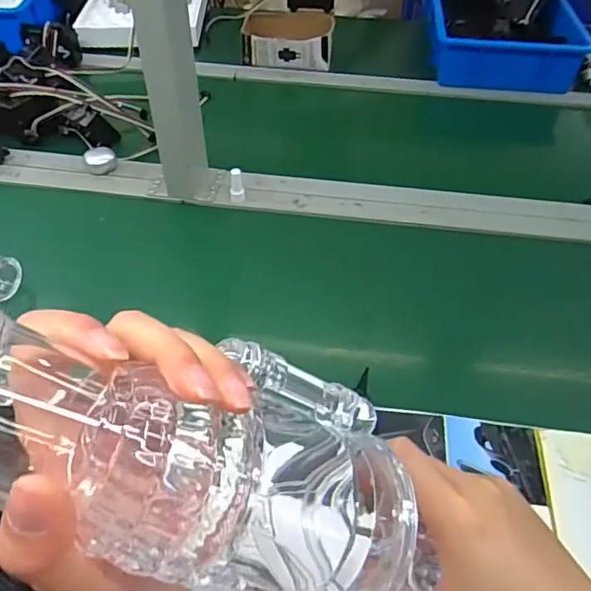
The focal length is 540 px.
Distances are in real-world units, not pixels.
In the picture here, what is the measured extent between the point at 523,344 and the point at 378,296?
1.385 ft

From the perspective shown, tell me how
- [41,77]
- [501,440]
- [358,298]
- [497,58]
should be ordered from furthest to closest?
[358,298] > [497,58] > [41,77] > [501,440]

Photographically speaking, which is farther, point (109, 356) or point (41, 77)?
point (41, 77)

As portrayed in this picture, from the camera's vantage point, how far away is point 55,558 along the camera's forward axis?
0.491 feet

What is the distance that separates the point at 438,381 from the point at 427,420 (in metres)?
1.353

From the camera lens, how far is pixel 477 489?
0.256 m

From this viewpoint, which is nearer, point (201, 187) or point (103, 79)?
point (201, 187)

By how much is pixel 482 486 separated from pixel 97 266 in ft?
2.877

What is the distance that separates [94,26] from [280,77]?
41.5 centimetres

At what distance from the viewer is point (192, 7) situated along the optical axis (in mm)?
1220

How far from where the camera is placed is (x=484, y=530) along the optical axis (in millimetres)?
238

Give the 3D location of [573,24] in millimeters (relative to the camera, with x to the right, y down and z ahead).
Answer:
(536, -523, 1038)

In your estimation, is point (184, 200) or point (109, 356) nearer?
point (109, 356)

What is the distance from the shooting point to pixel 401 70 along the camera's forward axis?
59.57 inches

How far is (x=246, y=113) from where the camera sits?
150.2cm

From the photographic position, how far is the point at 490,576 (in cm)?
23.3

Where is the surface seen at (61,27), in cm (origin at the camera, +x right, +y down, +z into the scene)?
(-44.6, -51.1, 102.7)

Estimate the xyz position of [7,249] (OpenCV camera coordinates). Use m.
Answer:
(-0.491, -0.078, 0.916)

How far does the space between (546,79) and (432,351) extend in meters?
0.898

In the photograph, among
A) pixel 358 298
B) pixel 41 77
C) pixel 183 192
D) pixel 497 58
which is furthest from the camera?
pixel 358 298

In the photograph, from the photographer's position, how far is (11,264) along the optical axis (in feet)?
2.133

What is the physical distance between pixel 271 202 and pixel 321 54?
1.383ft

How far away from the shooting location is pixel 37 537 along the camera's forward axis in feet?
0.470
